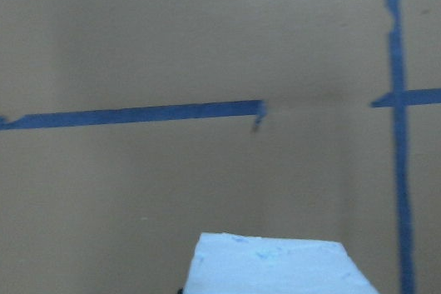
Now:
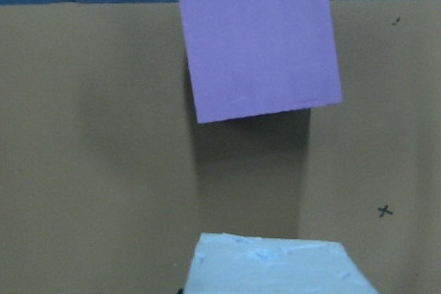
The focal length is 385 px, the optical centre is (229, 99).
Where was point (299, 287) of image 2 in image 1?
moved
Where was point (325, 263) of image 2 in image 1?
moved
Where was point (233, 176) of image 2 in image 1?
out of view
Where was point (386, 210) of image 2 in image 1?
out of view
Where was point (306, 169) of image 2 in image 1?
out of view
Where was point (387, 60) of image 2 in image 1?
out of view
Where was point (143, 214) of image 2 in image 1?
out of view
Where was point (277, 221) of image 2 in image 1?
out of view
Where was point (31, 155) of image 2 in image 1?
out of view
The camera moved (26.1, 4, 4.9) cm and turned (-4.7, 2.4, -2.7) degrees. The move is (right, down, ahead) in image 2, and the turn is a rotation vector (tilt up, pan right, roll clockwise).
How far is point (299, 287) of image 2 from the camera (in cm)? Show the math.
Same point in image 1: it moved, so can't triangulate
Depth by eye: about 11.9 cm
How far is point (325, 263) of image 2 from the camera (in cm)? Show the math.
Same point in image 1: it moved, so can't triangulate
Depth by eye: about 13.8 cm
